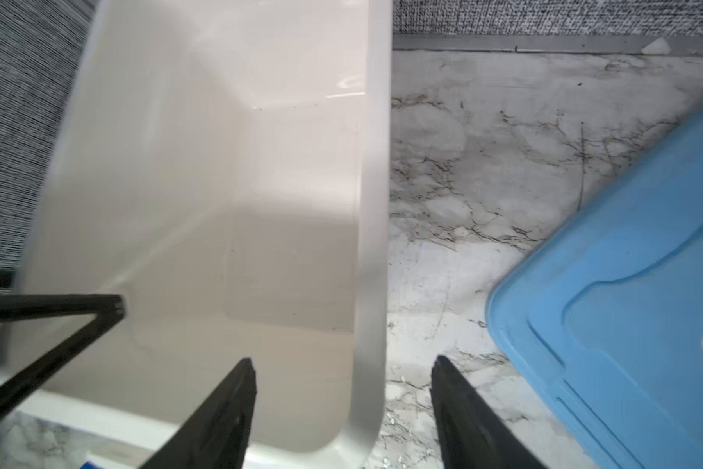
### Please tell me the depth of the blue lid seen at (605, 310) as seen from the camera.
21.3 cm

### What left-right shift would put the TCP in line with the blue lid seen at (605, 310)?
right by 22.0 cm

